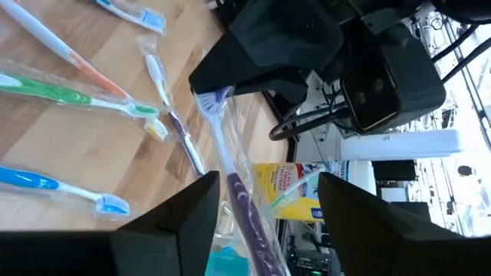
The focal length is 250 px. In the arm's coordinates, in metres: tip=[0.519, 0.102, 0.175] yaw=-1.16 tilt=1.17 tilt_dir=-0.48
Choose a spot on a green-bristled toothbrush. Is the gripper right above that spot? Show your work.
Green-bristled toothbrush: at (16, 84)
Spot straight below the gripper: (235, 182)
Gap right in the picture ≈ -0.040 m
Gap up in the picture ≈ 0.070 m
Picture right, in the arm's axes = (cos(yaw), sin(yaw)) = (cos(-1.16), sin(-1.16)) = (0.399, -0.917)
Picture up, in the arm's axes = (-sin(yaw), cos(yaw)) = (0.917, 0.399)
Move = gap right × picture right + gap up × picture up = -0.040 × (0.399, -0.917) + 0.070 × (0.917, 0.399) = (0.048, 0.065) m
New position = tip + move = (0.519, 0.102) + (0.048, 0.065) = (0.567, 0.167) m
Distance to move = √(0.048² + 0.065²) = 0.081 m
Lined up (within 0.02 m)? 0.081 ≥ 0.02, so no
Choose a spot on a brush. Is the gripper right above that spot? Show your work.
Brush: at (154, 64)
Spot straight below the gripper: (235, 182)
Gap right in the picture ≈ 0.071 m (measured parallel to the ground, though from here the point appears left of the landing spot)
Gap up in the picture ≈ 0.146 m
Picture right, in the arm's axes = (cos(yaw), sin(yaw)) = (cos(-1.16), sin(-1.16)) = (0.399, -0.917)
Picture up, in the arm's axes = (-sin(yaw), cos(yaw)) = (0.917, 0.399)
Move = gap right × picture right + gap up × picture up = 0.071 × (0.399, -0.917) + 0.146 × (0.917, 0.399) = (0.162, -0.007) m
New position = tip + move = (0.519, 0.102) + (0.162, -0.007) = (0.681, 0.095) m
Distance to move = √(0.162² + (-0.007)²) = 0.162 m
Lined up (within 0.02 m)? 0.162 ≥ 0.02, so no
